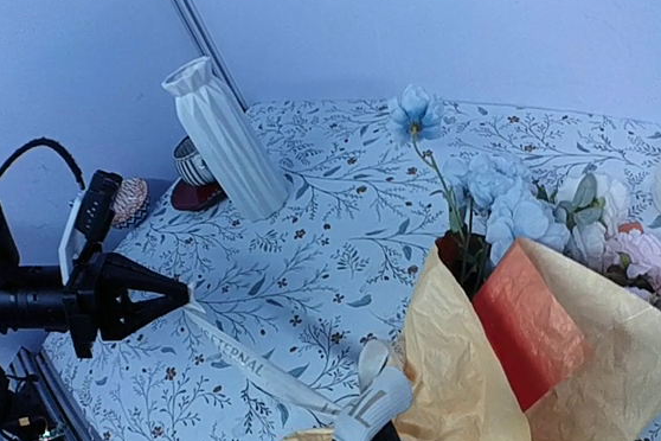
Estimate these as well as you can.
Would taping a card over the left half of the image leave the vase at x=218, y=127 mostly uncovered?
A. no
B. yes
A
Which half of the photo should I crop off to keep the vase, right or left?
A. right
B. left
A
